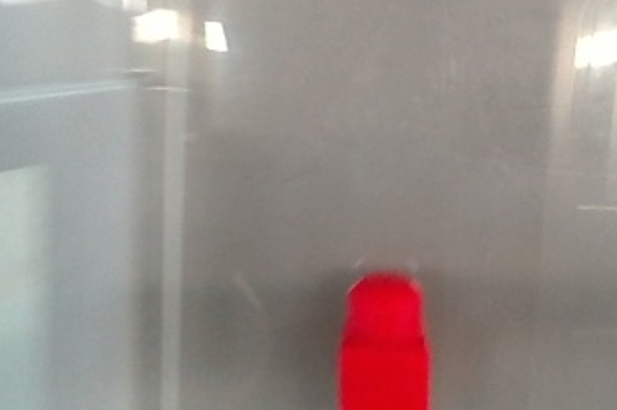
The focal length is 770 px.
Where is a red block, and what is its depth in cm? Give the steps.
Pixel: (387, 363)
Edges: (339, 361), (430, 361)
Apparent span = 430 - 339 = 91 px
Physical span ≈ 3.1 cm
Depth = focal length × physical span / apparent span = 770 × 3.1 / 91 = 26.2 cm
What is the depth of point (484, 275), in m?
0.300
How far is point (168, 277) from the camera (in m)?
0.296
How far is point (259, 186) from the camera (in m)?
0.292
